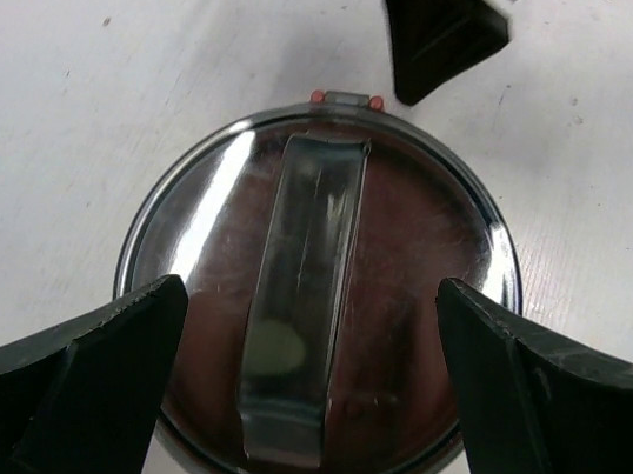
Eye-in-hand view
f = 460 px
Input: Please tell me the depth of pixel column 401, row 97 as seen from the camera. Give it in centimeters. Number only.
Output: 28
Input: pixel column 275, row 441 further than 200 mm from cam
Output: no
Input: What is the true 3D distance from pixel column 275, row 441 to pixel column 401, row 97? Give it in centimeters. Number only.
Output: 21
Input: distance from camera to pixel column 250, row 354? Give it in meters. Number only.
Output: 0.12
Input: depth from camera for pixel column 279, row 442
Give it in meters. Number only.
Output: 0.13
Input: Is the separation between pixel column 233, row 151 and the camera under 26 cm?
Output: yes
